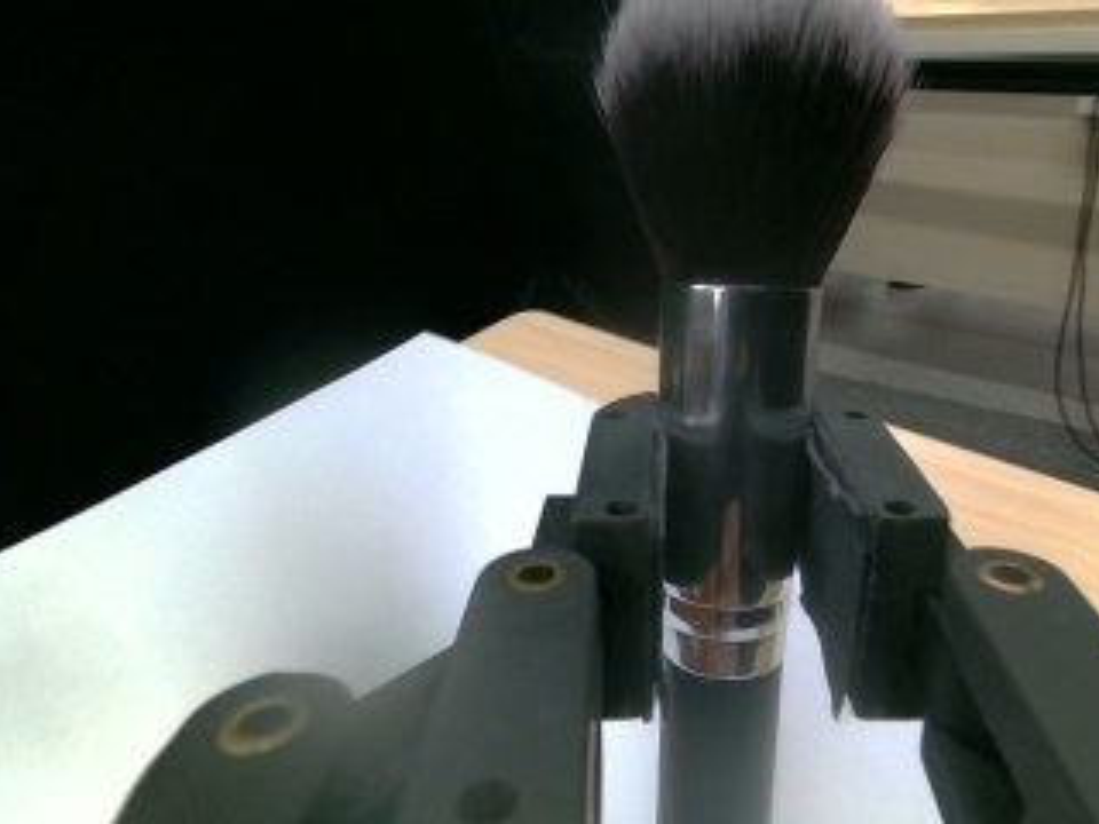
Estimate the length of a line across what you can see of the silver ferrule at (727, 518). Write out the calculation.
True size ≈ 4.4 cm
Edge pixels: (718, 678), (741, 287)
Apparent size = √((741 - 718)² + (678 - 287)²) = 392 px
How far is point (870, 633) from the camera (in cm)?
7.3
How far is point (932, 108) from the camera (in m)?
1.309
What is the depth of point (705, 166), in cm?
7.0
